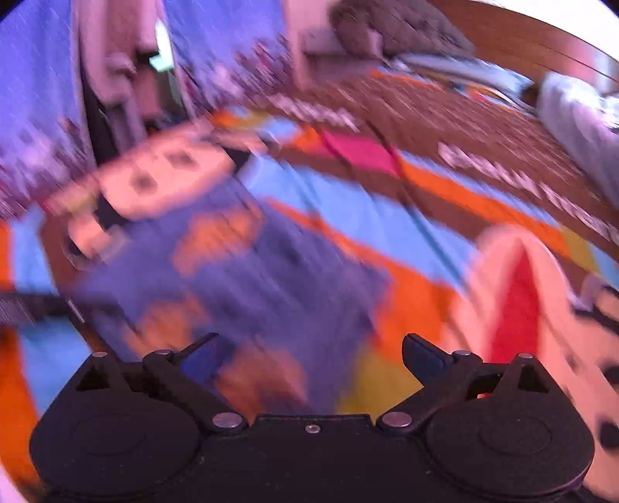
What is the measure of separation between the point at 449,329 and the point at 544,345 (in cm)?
9.8

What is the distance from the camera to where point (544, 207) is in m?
0.324

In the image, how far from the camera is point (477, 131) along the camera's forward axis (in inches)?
21.31

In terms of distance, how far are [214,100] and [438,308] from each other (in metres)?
1.034

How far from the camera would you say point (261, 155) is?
39.3 cm

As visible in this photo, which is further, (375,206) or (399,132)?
(399,132)

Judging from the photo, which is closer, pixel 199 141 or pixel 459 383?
pixel 459 383

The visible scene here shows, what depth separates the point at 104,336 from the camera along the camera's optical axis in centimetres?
16.5

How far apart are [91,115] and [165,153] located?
1.776 ft

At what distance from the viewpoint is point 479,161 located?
0.415 m

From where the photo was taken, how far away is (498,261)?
250 mm

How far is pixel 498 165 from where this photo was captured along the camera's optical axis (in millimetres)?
412

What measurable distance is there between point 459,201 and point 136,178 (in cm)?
43.3

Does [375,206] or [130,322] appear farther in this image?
[375,206]

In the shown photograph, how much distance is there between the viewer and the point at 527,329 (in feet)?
0.637

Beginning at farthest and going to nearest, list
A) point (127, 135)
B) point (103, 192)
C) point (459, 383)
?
point (127, 135) → point (103, 192) → point (459, 383)

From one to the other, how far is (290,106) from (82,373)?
62.1 centimetres

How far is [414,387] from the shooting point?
166 millimetres

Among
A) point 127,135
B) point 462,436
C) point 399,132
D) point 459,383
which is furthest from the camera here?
point 127,135

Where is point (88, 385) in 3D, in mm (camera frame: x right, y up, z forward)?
(-68, -36, 63)

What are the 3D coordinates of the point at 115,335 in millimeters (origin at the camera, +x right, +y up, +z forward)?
(-140, -48, 166)

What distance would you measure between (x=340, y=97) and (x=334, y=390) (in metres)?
0.685

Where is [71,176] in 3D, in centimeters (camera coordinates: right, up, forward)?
(-67.6, 25.3, 56.8)
